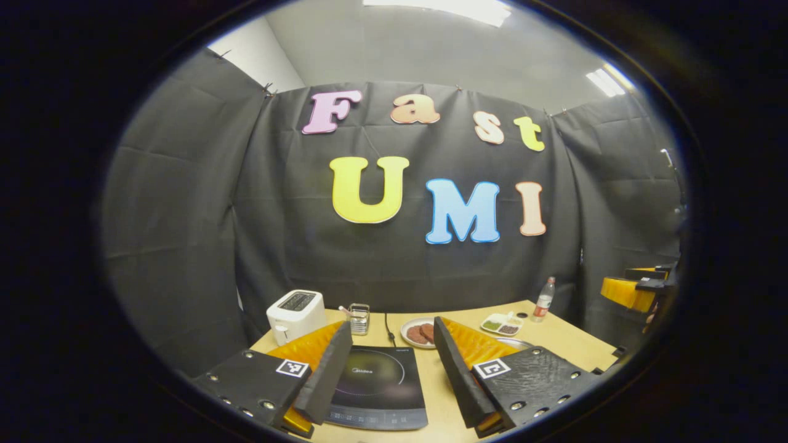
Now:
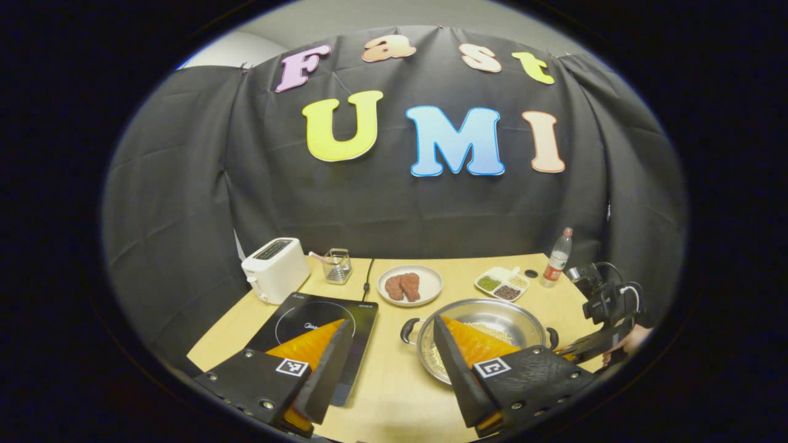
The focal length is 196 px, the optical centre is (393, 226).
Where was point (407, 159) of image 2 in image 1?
[422, 226]
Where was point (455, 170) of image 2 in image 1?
[462, 238]
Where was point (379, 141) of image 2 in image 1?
[401, 209]
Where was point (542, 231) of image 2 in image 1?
[526, 283]
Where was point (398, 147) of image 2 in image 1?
[416, 215]
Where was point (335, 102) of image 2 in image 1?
[364, 162]
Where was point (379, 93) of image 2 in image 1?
[406, 161]
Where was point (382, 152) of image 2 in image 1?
[402, 218]
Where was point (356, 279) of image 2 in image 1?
[376, 330]
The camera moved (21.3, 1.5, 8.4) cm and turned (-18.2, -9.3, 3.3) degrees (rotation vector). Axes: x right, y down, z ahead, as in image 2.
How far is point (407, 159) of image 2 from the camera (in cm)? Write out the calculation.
Match in image 1: (422, 226)
Lens distortion: too large to triangulate
Depth ≈ 71.0 cm
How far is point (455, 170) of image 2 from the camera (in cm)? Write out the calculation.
Match in image 1: (462, 238)
Lens distortion: too large to triangulate
Depth ≈ 70.5 cm
